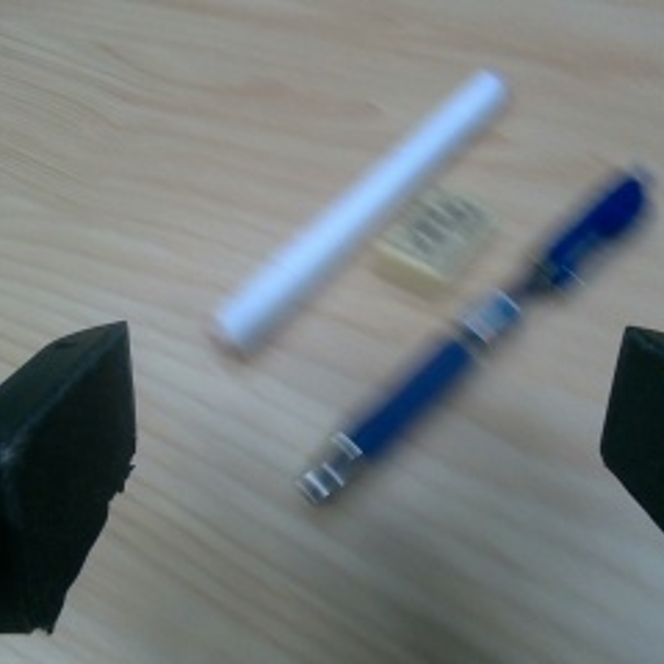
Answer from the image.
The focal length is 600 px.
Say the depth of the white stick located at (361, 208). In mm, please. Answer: 184 mm
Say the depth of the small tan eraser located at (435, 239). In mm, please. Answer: 172 mm
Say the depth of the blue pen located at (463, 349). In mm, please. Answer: 153 mm
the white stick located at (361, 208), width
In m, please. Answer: 0.015 m
